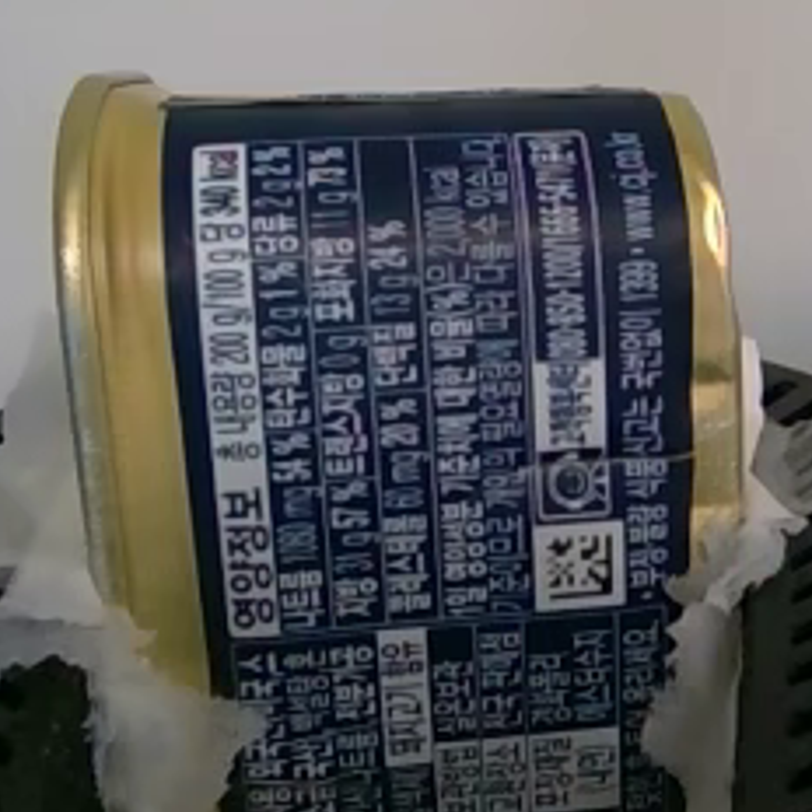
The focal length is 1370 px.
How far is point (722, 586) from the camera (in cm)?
10.2
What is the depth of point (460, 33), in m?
0.463
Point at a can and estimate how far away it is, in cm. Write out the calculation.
Pixel: (404, 369)
Edge pixels: (141, 629), (680, 572)
Span in pixels = √((680 − 141)² + (629 − 572)²) = 542 px
True span ≈ 4.0 cm
Depth = focal length × true span / span in pixels = 1370 × 4.0 / 542 = 10.1 cm
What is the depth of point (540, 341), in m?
0.098
